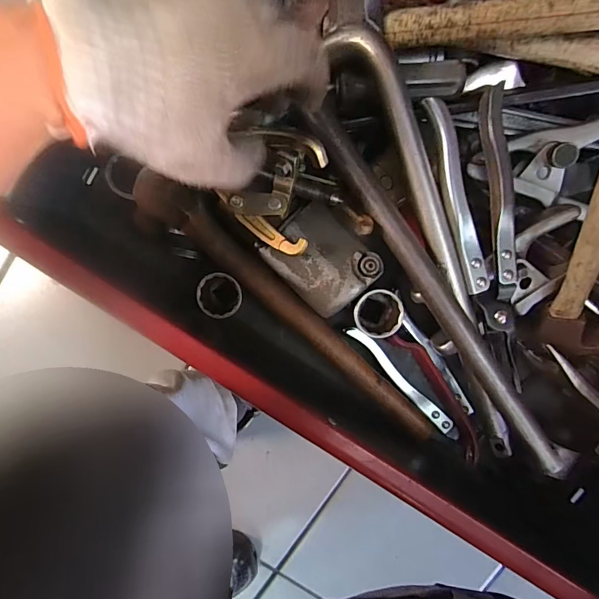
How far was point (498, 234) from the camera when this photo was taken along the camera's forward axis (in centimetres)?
33.3

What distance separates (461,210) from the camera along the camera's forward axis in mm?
323

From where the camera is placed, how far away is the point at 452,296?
1.099 ft

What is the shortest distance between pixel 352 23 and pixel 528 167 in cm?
18.4

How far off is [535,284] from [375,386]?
0.531ft

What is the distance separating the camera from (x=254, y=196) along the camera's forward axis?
33.3 cm

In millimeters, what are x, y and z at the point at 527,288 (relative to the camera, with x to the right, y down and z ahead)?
(195, -9, 354)

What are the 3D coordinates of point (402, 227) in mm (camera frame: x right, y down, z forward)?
(81, -56, 325)

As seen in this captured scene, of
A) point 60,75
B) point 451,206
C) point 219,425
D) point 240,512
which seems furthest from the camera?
point 240,512

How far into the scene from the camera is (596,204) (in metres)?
0.272

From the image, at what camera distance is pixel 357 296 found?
356mm

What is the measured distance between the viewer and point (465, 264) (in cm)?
33.3

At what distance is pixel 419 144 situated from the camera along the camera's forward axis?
32.0cm

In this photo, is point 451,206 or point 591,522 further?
point 591,522

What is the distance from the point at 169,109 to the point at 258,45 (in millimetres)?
56

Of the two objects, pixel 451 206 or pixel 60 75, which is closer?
pixel 60 75

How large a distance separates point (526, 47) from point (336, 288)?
9.23 inches

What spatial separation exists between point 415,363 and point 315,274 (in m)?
0.161

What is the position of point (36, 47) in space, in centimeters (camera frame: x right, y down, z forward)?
(-11.4, -10.9, 18.5)

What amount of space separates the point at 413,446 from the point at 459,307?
15.9cm

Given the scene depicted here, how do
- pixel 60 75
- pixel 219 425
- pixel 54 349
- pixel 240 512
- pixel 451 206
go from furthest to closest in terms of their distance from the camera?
1. pixel 240 512
2. pixel 54 349
3. pixel 219 425
4. pixel 451 206
5. pixel 60 75

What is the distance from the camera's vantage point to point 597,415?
1.223 ft

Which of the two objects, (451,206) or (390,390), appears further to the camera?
(390,390)
